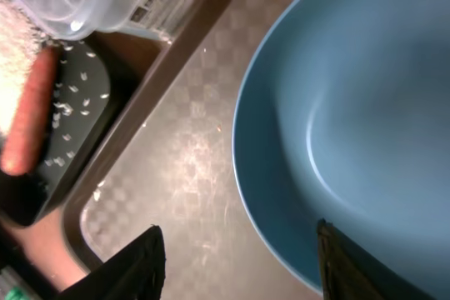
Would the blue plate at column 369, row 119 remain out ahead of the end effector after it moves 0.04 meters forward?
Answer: Yep.
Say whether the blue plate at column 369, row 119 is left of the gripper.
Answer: Nope.
